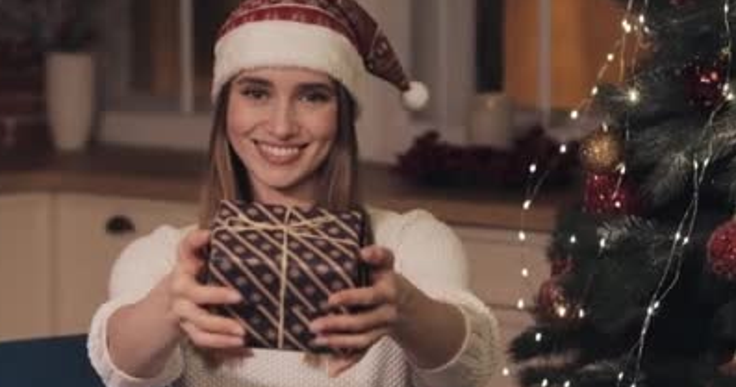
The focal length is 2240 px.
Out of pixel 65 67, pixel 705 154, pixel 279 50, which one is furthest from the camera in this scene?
pixel 65 67

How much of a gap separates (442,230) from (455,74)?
242 cm

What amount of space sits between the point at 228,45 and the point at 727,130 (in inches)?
35.1

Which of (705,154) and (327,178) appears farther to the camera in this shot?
(705,154)

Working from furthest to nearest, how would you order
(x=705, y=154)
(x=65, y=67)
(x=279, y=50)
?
(x=65, y=67), (x=705, y=154), (x=279, y=50)

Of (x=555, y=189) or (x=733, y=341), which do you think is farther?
(x=555, y=189)

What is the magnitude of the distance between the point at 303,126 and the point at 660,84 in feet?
3.15

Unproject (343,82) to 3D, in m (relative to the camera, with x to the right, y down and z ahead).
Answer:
(-0.02, -0.11, 2.15)

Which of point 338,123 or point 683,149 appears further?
point 683,149

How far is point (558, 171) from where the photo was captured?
13.2ft

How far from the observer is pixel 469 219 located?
390 cm

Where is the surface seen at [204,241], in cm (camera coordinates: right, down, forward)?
(-14, 4, 193)

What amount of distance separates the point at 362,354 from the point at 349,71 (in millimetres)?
343

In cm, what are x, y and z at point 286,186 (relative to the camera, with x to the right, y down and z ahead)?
(-8, -1, 213)

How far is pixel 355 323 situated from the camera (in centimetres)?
188

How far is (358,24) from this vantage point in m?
2.22

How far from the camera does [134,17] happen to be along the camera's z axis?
205 inches

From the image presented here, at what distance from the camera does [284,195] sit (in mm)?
2152

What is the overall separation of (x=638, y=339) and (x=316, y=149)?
1.03m

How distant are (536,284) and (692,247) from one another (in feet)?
2.94

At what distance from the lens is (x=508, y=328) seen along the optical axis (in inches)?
154

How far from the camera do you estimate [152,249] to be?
7.23 feet

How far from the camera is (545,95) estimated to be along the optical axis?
450 cm
